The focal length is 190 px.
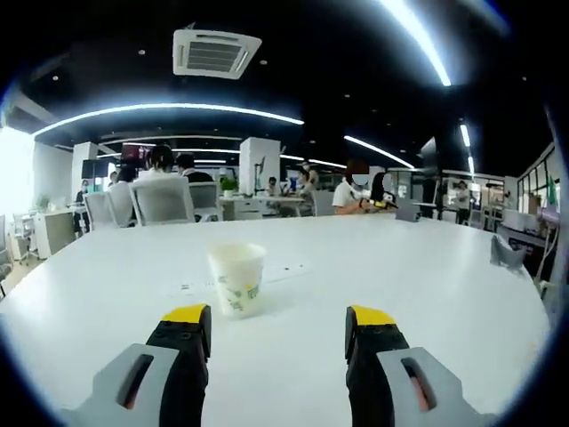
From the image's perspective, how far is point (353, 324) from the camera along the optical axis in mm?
85

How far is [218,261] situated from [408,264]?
0.429 meters

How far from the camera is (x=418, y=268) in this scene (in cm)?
35.6

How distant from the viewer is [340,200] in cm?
152.0

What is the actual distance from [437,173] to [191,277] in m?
1.983

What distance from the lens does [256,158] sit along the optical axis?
5342mm

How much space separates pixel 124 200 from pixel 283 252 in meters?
2.073

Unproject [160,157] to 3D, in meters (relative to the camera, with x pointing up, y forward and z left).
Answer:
(0.509, 1.177, 0.956)

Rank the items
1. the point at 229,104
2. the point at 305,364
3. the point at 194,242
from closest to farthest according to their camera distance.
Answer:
the point at 305,364 → the point at 194,242 → the point at 229,104

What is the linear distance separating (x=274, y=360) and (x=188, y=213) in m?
1.350

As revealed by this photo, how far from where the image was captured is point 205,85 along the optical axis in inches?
100.94

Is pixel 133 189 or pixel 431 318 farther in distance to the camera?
pixel 133 189

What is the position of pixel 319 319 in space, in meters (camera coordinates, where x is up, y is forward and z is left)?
(-0.125, 0.216, -0.047)

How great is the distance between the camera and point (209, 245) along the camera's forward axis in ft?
1.625

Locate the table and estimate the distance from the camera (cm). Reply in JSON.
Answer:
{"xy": [426, 285], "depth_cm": 27.5}

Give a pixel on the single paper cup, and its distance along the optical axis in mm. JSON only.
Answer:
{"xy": [237, 278], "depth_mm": 196}

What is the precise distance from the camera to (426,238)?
0.624 meters

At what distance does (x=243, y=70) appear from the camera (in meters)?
1.831

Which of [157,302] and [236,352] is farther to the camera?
[157,302]
